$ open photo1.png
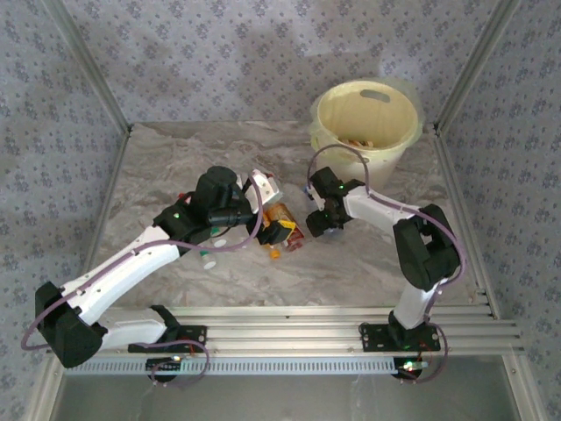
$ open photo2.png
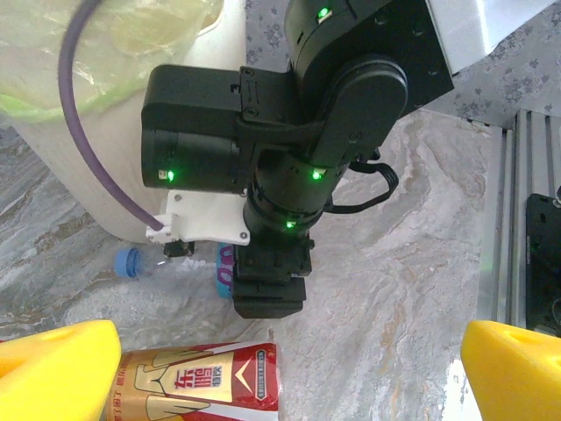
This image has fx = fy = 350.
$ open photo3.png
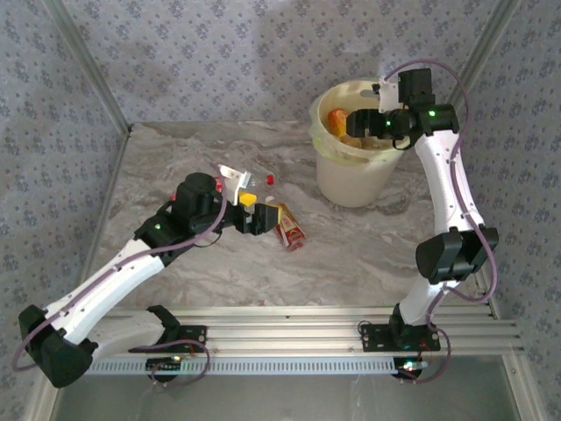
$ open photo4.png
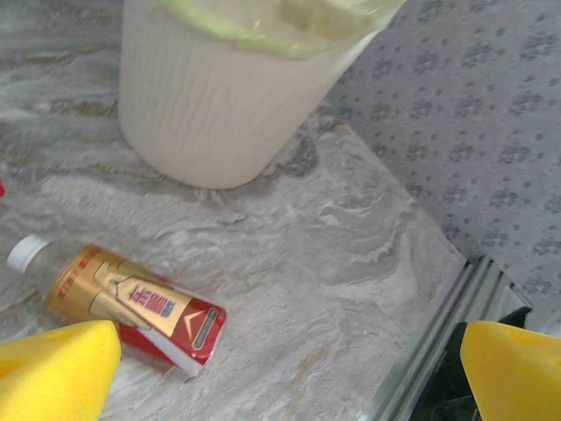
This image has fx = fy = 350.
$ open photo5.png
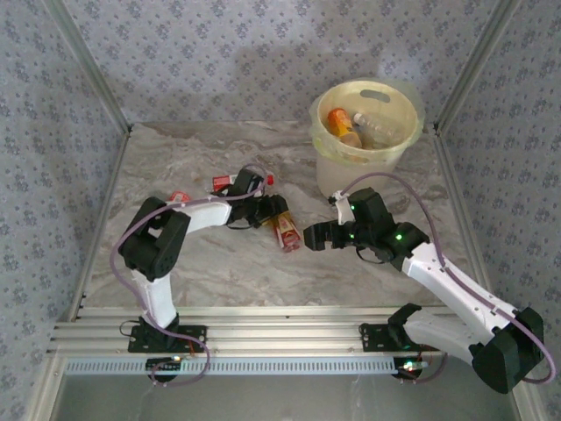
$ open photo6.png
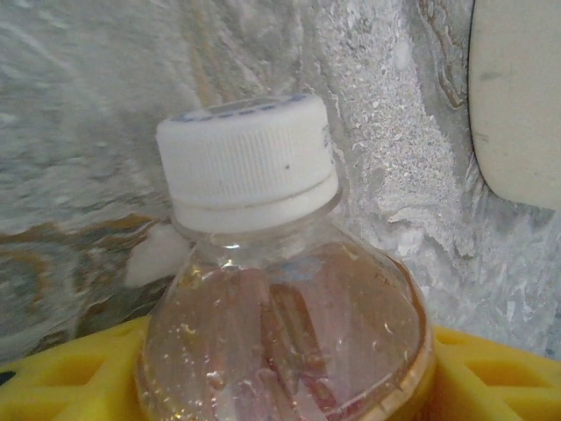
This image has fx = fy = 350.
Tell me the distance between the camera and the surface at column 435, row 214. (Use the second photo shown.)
18.1 inches or so.
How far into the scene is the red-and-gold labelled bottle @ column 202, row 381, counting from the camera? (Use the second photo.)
It's 10.6 inches away.
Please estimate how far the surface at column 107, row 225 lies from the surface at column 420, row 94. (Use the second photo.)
It comes to 14.8 inches.
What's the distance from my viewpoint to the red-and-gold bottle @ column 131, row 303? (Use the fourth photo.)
Depth: 10.8 inches.
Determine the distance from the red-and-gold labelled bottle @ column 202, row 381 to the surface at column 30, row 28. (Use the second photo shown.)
Approximately 10.4 inches.
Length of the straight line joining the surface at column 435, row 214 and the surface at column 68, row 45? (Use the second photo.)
Roughly 17.0 inches in a straight line.
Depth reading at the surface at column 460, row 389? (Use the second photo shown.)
About 13.0 inches.
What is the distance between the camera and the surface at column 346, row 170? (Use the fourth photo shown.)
Looks like 24.4 inches.
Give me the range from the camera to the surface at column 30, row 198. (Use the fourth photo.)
Roughly 13.5 inches from the viewpoint.
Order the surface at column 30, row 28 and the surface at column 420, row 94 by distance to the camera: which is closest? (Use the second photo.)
I'd say the surface at column 420, row 94.
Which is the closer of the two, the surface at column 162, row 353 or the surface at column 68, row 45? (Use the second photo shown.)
The surface at column 68, row 45 is closer to the camera.
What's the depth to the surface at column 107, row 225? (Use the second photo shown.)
Roughly 16.1 inches.
